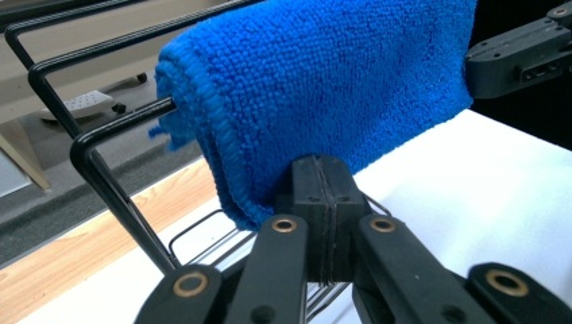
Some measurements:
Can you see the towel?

yes

